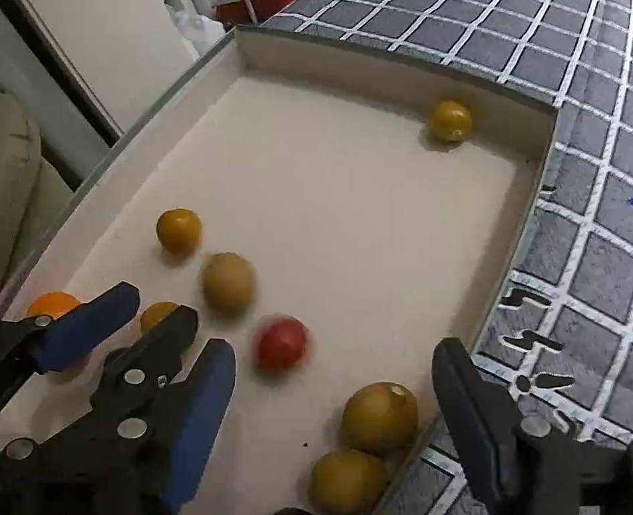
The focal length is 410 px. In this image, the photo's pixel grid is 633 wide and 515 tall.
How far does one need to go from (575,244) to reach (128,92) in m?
0.95

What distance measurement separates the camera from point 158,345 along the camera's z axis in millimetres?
137

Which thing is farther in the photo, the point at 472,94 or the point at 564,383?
the point at 472,94

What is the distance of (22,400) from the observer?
0.604ft

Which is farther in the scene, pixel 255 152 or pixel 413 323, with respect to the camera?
pixel 255 152

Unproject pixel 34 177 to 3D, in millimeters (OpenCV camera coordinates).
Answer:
(-420, -114, 494)

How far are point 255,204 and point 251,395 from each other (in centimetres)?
9.6

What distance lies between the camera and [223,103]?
0.825 feet

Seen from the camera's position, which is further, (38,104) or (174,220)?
(38,104)

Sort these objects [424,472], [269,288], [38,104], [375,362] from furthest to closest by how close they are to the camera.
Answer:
[38,104], [269,288], [375,362], [424,472]

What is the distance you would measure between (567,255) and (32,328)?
0.23 m

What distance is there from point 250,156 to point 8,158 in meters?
0.46

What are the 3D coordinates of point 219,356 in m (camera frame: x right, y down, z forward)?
(-0.027, 0.028, 0.111)

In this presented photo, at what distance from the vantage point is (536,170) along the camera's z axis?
18.1 centimetres

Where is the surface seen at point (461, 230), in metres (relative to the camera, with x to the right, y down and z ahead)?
(0.066, -0.012, 0.178)

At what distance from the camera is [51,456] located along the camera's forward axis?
0.07m

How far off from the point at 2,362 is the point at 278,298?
0.394 ft

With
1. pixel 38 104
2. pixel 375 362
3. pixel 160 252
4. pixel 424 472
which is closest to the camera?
pixel 424 472

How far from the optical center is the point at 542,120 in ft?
0.56

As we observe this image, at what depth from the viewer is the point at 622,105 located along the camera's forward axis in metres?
0.19

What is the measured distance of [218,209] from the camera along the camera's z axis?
212 millimetres

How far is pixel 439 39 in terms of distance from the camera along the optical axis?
0.810ft

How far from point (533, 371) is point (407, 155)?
12.2cm
